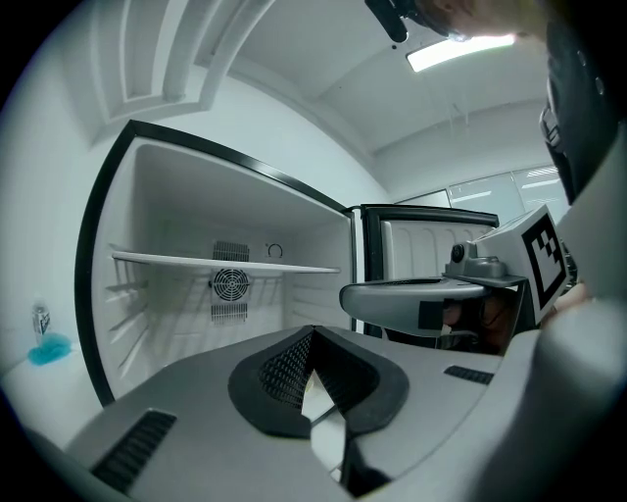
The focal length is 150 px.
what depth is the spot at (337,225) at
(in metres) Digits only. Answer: 0.329
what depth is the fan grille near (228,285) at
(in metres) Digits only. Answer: 0.308
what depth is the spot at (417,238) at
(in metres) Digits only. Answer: 0.279
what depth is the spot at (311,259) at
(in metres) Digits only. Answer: 0.376
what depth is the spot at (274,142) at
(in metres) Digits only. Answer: 0.927
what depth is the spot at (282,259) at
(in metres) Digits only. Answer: 0.428
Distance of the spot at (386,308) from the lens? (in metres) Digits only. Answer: 0.090
